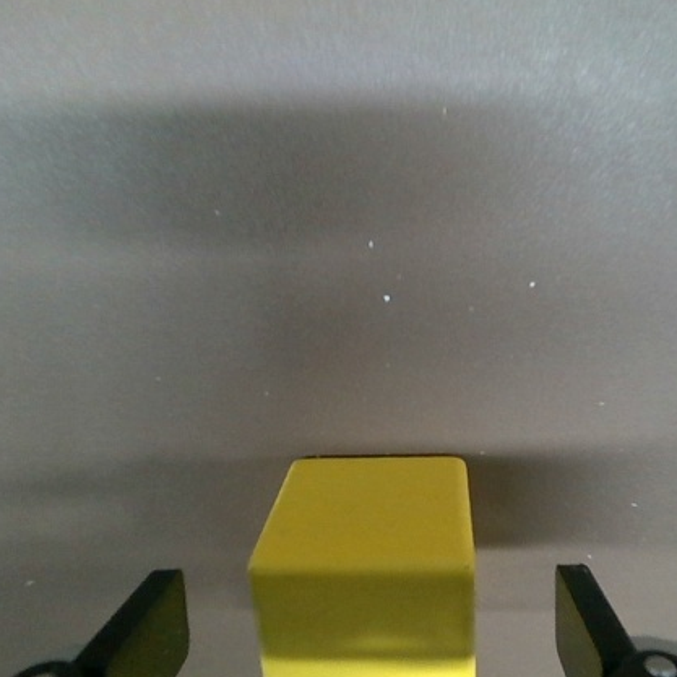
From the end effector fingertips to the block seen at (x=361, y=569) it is 2.8 cm.
